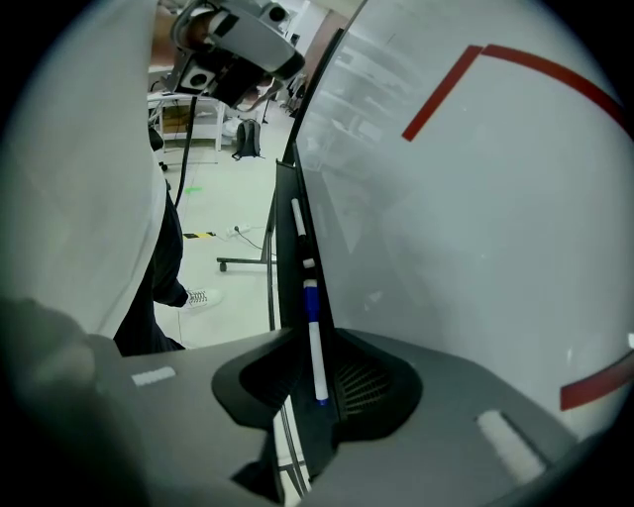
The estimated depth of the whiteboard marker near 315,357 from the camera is 12.1 centimeters.
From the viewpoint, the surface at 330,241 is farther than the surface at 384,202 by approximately 6.0 centimeters.
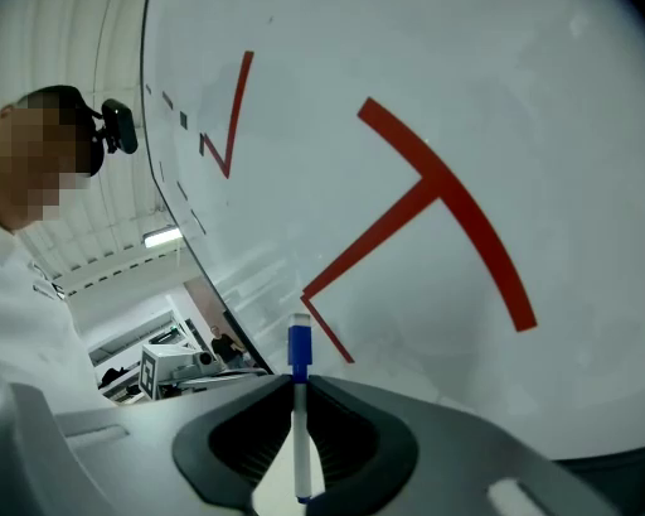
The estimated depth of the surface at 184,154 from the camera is 23.2 centimeters.
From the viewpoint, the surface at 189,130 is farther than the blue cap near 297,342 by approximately 8.0 centimeters.
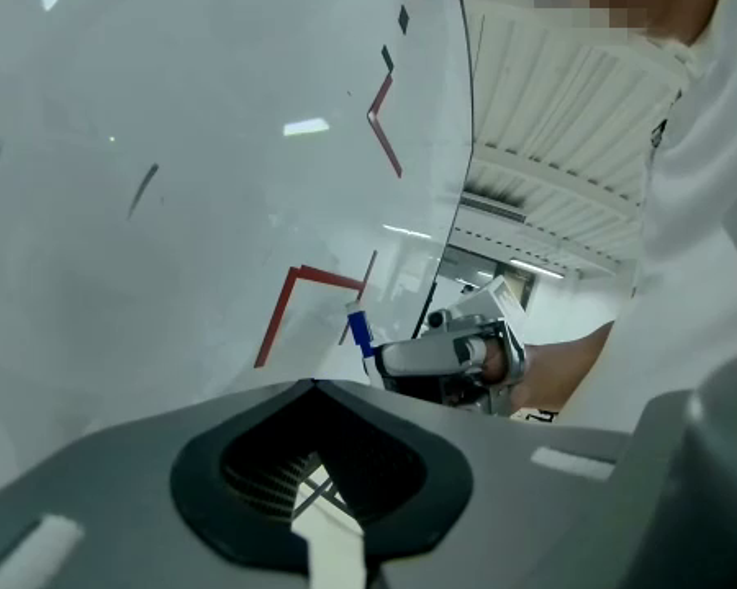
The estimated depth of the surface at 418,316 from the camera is 85.9 centimeters.
